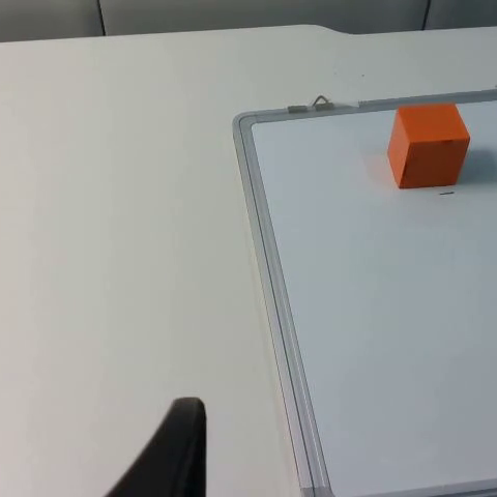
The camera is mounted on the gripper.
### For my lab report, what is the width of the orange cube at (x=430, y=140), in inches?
2.7 inches

